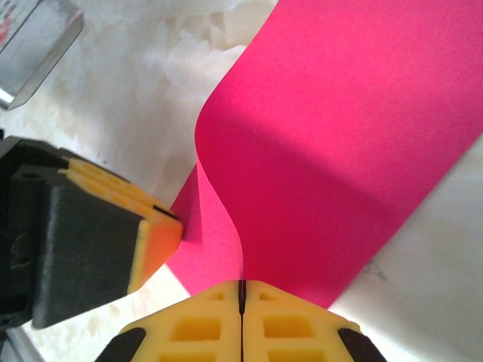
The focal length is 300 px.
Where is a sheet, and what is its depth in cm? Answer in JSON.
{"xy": [339, 151], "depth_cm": 12.1}
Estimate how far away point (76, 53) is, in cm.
23.6
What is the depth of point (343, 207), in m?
0.119
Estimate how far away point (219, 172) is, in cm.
15.0
